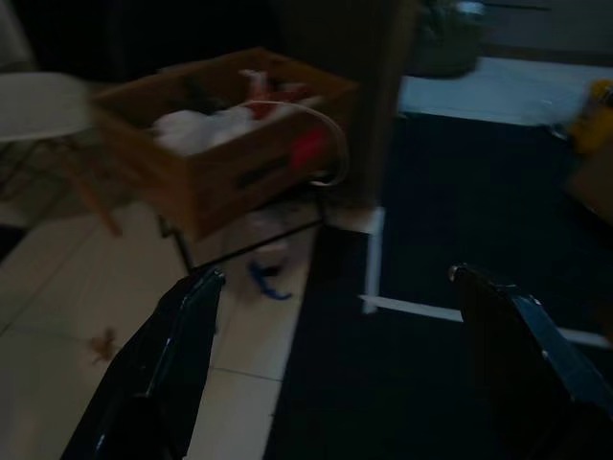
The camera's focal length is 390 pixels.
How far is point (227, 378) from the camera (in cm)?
90.7
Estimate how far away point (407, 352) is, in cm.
95.3
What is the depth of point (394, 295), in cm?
107.7
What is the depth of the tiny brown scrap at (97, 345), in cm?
91.0
